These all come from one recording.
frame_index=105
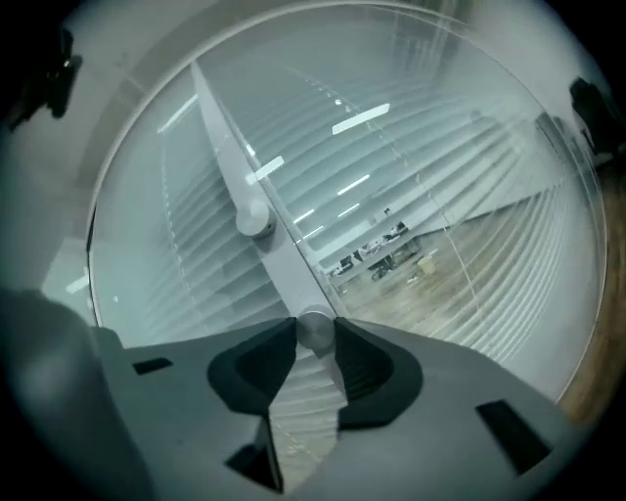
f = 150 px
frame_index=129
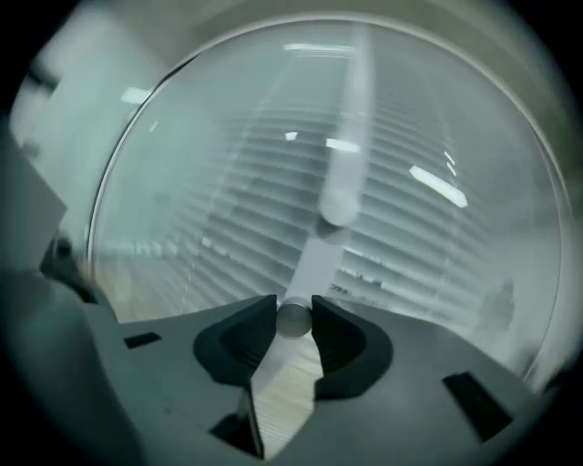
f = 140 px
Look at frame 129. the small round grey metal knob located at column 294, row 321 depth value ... 4.0 inches
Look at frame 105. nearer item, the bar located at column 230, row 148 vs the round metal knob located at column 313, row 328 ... the round metal knob
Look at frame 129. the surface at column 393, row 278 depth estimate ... 4.9 inches
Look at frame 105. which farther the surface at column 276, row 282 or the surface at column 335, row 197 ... the surface at column 335, row 197
